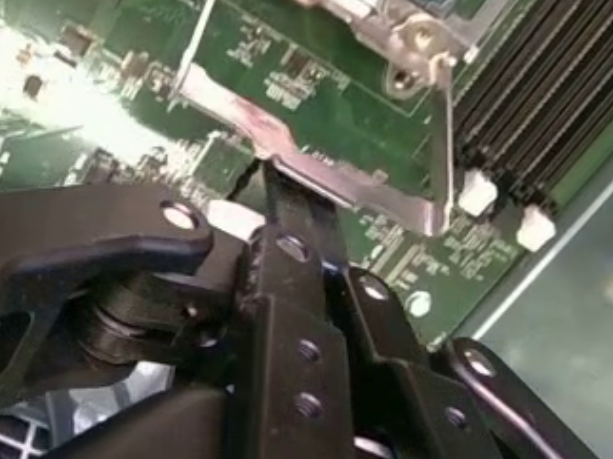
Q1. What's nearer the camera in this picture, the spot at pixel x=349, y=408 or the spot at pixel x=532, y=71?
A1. The spot at pixel x=349, y=408

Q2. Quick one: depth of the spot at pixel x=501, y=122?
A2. 203 millimeters

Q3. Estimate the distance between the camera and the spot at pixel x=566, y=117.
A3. 207 millimeters

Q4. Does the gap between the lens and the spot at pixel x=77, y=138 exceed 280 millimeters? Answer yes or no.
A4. No

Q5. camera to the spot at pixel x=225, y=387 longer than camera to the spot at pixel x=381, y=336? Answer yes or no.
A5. No

